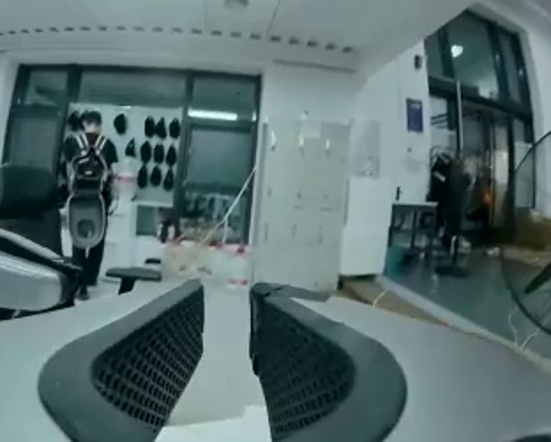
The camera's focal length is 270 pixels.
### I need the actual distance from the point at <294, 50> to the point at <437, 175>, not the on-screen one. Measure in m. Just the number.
2.52

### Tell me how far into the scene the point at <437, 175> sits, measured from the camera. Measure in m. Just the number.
3.43

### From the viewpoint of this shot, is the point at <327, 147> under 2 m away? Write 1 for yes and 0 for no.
0

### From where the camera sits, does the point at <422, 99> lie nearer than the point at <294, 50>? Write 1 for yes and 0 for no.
0

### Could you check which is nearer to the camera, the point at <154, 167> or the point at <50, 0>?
point at <50, 0>

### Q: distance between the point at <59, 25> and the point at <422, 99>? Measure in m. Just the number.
4.95

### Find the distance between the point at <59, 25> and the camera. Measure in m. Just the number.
1.95

